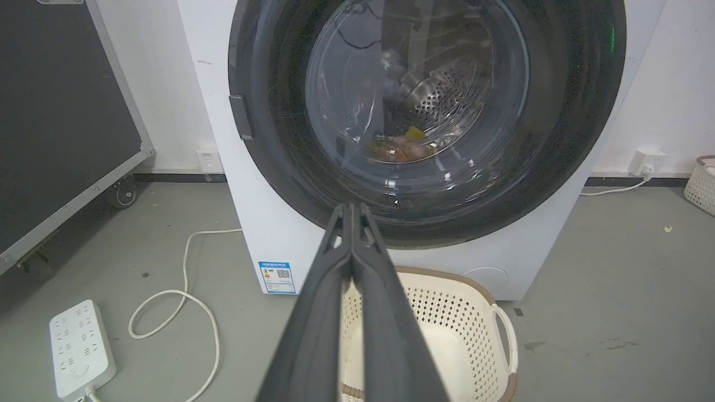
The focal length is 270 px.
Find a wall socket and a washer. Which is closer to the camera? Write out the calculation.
Wall socket: pixel (649, 157), depth ~ 93.6 cm
Washer: pixel (423, 108), depth ~ 42.8 cm
Compare the depths: 42.8 < 93.6
Answer: washer
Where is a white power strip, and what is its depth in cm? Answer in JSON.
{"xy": [82, 360], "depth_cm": 53.0}
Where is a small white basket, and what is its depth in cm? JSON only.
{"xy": [455, 309], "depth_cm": 56.0}
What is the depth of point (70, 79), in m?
0.745
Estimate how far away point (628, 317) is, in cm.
60.3
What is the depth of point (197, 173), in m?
1.149
